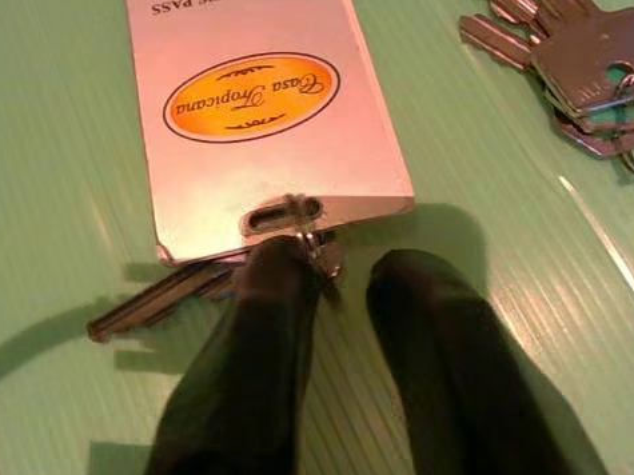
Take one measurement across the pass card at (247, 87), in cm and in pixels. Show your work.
True size ≈ 5.3 cm
Endpoints: (140, 114), (368, 57)
Apparent size = sqrt((368 - 140)^2 + (114 - 57)^2) = 235 px
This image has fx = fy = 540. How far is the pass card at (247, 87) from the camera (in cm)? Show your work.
Depth = focal length * true size / apparent size = 540 * 5.3 / 235 = 12.2 cm
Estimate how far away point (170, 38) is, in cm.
12.7
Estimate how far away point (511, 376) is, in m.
0.064
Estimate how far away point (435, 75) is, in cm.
12.9
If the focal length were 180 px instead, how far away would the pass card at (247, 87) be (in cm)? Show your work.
Depth = focal length * true size / apparent size = 180 * 5.3 / 235 = 4.1 cm
